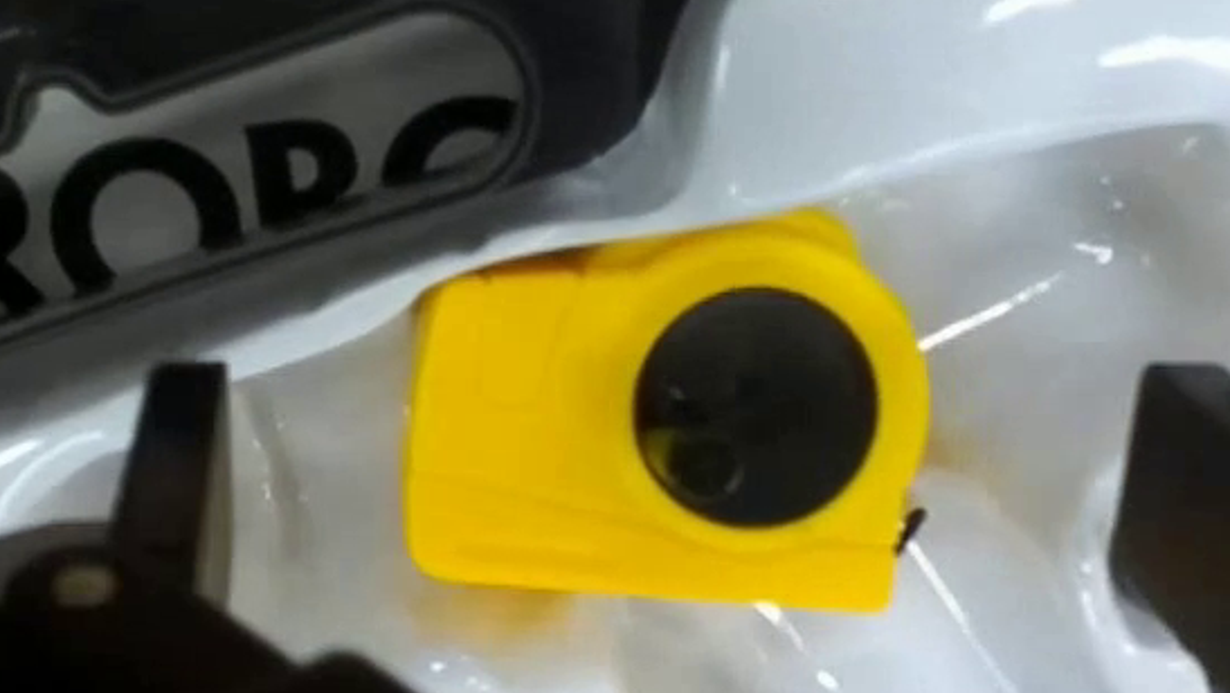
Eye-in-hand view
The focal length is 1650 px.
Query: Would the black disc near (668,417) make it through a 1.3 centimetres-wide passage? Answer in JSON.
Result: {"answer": false}
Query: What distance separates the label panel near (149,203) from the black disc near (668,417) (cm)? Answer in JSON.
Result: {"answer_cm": 8.4}
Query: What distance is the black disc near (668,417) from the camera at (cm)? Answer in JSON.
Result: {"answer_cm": 20.9}
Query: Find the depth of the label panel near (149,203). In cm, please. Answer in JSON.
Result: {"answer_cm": 24.5}
